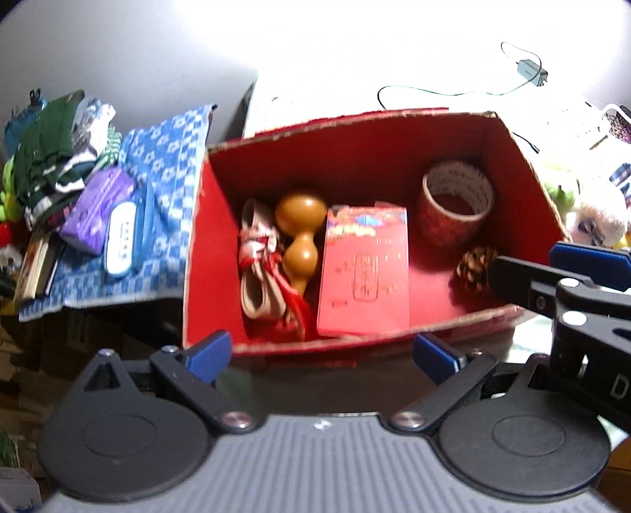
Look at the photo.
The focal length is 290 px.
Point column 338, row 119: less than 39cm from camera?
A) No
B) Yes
B)
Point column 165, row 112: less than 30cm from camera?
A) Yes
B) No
B)
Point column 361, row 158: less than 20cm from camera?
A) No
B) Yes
A)
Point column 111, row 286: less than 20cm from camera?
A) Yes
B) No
B)
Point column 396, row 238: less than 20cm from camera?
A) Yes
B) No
B)
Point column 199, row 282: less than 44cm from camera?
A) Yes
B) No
A)
